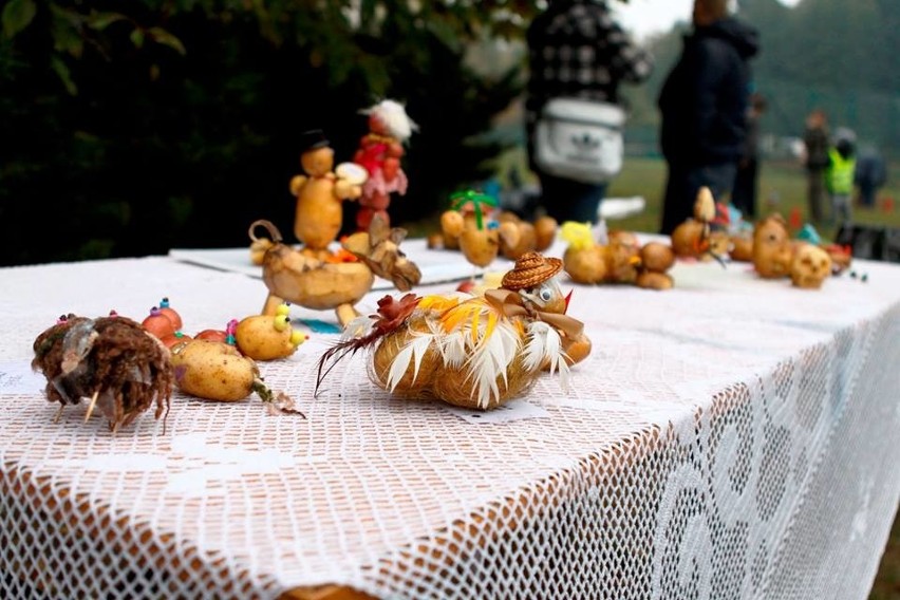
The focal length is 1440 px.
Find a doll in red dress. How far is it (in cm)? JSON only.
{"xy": [382, 160], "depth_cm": 164.9}
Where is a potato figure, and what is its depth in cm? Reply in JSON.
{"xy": [213, 371], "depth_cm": 104.2}
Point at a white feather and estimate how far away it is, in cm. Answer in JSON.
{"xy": [492, 362], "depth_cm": 101.7}
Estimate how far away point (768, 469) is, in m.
1.197
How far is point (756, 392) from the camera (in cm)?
117.5
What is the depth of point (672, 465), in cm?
104.6
